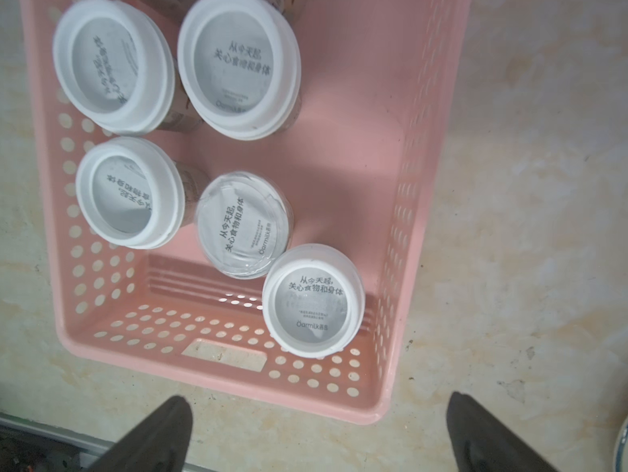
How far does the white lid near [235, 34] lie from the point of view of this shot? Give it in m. 0.149
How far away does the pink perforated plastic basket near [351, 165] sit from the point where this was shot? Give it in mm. 227
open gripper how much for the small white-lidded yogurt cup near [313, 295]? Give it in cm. 6.6
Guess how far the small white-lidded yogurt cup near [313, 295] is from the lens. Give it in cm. 17.6
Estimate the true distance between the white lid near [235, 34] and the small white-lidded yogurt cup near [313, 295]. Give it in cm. 14.7
